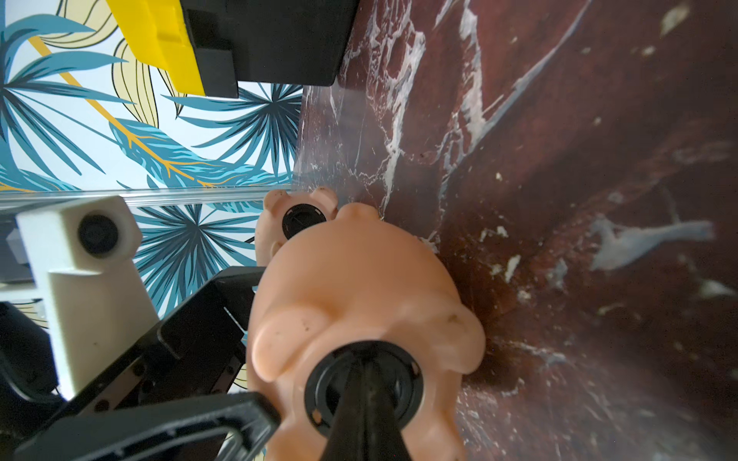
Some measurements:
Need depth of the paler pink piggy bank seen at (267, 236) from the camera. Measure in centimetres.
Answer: 25.0 centimetres
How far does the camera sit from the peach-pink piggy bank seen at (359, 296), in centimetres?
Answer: 8.9 centimetres
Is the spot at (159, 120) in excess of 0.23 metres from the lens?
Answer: yes
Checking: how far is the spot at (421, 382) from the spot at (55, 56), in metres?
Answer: 0.634 metres
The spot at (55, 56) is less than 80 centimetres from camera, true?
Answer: yes
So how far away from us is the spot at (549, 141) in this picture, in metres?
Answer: 0.089 metres
